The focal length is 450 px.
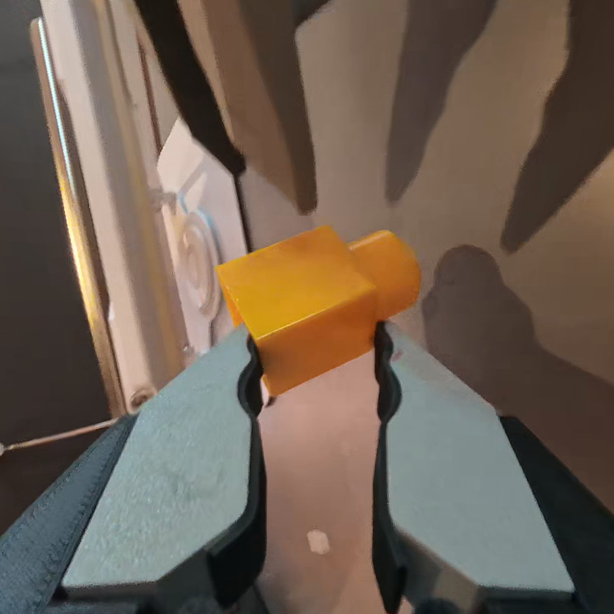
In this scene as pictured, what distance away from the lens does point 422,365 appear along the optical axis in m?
0.107

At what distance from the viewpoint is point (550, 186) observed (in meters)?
0.130

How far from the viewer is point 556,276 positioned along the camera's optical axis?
0.426 feet

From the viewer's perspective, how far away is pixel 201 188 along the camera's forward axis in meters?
0.354

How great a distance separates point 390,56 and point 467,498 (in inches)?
6.40

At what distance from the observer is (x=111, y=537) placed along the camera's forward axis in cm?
6.6

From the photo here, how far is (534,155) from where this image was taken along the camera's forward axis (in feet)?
0.437

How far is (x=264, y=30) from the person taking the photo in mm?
97

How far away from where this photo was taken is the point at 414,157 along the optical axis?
174mm

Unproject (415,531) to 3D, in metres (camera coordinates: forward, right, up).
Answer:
(0.066, 0.017, -0.035)

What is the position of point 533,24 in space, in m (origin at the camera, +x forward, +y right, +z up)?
(0.132, 0.062, 0.074)

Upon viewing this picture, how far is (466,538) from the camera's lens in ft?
0.211

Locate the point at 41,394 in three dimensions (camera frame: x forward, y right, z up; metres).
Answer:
(0.222, -0.128, -0.045)
